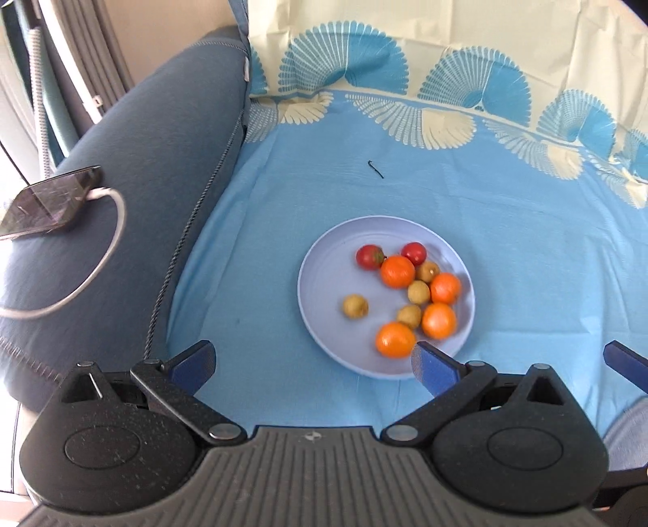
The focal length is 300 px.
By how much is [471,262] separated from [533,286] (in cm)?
9.9

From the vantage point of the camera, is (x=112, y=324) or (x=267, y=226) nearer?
(x=112, y=324)

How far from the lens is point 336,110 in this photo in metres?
0.496

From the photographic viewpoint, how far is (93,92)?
0.466m

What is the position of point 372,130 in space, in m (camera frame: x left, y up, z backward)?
(-0.097, 0.242, -0.474)

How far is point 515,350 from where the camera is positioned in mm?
284

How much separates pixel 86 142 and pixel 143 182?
0.420 feet

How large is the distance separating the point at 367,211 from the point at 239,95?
321mm

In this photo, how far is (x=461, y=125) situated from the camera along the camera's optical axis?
0.494 meters

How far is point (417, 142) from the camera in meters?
0.464

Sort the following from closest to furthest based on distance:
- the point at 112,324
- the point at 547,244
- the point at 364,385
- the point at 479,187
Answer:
the point at 112,324, the point at 364,385, the point at 547,244, the point at 479,187

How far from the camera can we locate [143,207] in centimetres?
26.6

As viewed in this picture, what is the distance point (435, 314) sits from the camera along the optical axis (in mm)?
284

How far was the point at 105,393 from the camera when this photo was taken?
0.069 meters

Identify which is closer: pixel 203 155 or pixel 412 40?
pixel 203 155

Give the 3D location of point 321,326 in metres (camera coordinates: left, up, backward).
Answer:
(-0.005, -0.056, -0.301)

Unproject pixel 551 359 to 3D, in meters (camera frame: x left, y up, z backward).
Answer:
(-0.284, -0.106, -0.272)

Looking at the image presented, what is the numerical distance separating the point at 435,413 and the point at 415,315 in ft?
0.776

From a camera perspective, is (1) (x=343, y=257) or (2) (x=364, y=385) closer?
(2) (x=364, y=385)

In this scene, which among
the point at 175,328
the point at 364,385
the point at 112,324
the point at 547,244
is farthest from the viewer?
the point at 547,244

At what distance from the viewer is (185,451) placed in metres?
0.051

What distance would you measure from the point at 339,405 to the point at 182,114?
15.72 inches

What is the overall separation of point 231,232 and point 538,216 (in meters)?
0.471
